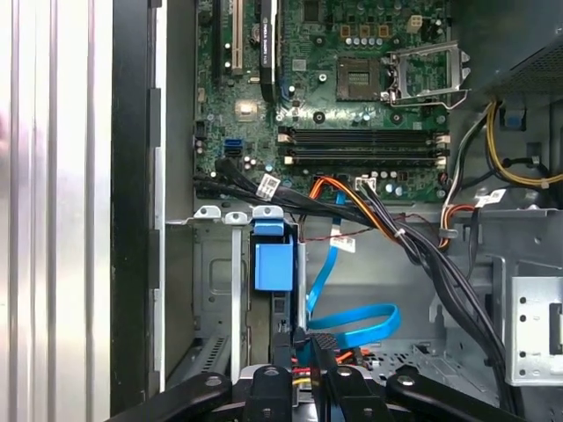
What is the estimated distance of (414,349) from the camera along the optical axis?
0.337 metres

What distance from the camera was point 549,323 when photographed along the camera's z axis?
0.628 feet

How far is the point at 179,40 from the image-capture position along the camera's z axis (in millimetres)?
295

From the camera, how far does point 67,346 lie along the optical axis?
1.178 ft

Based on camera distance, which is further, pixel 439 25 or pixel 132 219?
pixel 439 25

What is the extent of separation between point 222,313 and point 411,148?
0.246 m

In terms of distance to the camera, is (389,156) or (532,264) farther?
(389,156)

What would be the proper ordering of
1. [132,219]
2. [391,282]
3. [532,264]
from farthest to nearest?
[391,282] > [532,264] > [132,219]

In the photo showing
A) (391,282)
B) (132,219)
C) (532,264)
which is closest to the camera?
(132,219)

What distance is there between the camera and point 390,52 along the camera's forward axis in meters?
0.335

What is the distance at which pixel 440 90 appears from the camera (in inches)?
12.57

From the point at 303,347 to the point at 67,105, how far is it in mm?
345

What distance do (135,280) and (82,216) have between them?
222mm

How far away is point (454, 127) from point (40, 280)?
0.451m

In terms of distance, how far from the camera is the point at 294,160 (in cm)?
31.8

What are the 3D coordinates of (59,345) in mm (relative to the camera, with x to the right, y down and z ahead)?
(-229, 136, 359)

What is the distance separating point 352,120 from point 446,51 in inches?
4.39

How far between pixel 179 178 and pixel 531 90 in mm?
310

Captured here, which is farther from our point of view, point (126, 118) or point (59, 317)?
point (59, 317)

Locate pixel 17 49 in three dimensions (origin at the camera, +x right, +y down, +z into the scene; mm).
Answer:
(-274, -173, 361)

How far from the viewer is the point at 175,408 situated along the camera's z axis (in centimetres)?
9.5

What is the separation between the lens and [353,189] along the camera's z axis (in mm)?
292

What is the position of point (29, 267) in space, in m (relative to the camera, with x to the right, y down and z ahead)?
(-0.260, 0.055, 0.359)
